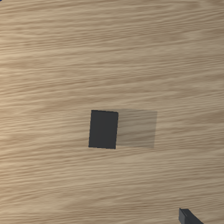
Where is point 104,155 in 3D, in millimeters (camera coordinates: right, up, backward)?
(-13, -79, -452)

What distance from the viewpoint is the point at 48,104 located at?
436 mm

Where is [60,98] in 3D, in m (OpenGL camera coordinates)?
(-0.092, 0.023, -0.437)

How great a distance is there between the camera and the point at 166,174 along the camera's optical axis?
46.4 centimetres

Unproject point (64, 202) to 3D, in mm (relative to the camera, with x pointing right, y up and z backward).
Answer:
(-86, -164, -452)

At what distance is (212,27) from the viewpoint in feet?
1.475

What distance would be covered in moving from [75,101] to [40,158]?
0.393 feet

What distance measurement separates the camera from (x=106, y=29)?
434 millimetres

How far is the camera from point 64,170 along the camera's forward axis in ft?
1.469

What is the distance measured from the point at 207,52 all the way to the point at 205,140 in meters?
0.158

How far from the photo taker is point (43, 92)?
0.433 meters

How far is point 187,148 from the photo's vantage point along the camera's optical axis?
0.464m

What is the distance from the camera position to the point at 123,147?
45.3 centimetres

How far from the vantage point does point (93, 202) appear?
457 mm

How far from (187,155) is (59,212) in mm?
257
